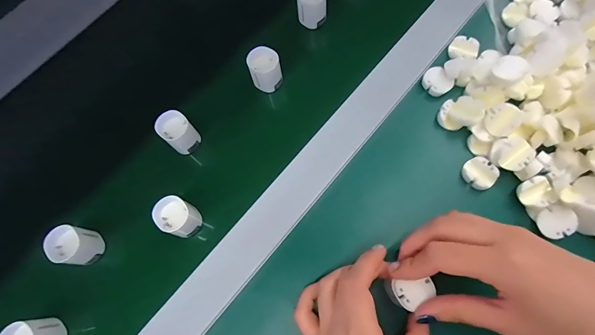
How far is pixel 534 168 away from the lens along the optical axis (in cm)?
27.3

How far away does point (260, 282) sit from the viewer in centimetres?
28.7

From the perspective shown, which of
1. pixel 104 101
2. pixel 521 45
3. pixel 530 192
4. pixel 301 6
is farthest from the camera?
pixel 104 101

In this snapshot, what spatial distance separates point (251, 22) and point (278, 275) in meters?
1.064

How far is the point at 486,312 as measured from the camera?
0.208m

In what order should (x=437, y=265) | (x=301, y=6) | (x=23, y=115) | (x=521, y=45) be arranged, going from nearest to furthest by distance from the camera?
(x=437, y=265) → (x=521, y=45) → (x=301, y=6) → (x=23, y=115)

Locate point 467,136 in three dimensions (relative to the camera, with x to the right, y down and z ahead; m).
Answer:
(0.155, -0.029, 0.305)

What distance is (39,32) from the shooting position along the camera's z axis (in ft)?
1.515

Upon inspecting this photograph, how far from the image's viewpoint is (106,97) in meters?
0.656

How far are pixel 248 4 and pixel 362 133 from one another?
3.278 ft

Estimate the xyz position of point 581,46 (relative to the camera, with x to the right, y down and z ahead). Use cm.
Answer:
(24.6, -10.5, 29.0)

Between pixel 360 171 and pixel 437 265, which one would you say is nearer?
pixel 437 265

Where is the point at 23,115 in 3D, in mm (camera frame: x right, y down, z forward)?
(-446, -85, 545)

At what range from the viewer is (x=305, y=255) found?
31.0 centimetres

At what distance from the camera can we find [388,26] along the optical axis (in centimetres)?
40.7

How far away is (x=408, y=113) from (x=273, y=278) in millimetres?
200

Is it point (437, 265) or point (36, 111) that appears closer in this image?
point (437, 265)

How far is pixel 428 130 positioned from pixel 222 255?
22.2 cm

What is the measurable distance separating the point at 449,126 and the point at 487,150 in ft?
0.125

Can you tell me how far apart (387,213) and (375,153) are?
5.8 centimetres

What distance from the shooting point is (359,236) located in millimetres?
315

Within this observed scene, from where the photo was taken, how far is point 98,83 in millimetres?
643

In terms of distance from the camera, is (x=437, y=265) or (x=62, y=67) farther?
(x=62, y=67)
